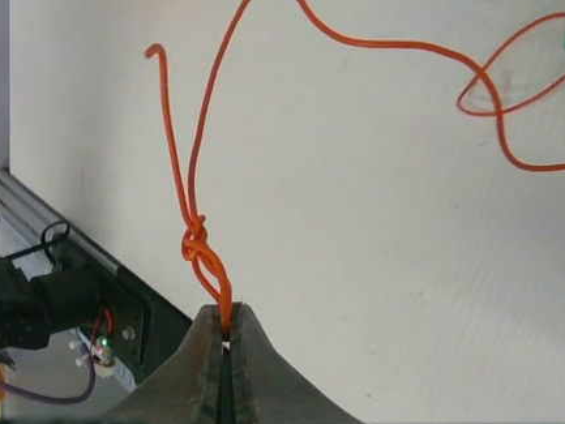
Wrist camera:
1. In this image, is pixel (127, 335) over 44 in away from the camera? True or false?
false
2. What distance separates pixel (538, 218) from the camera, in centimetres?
26.6 cm
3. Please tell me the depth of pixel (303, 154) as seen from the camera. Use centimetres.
36.1 cm
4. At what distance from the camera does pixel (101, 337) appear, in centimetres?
57.5 cm
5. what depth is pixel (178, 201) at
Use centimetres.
46.3 cm
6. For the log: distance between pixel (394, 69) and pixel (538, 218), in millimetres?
106 mm
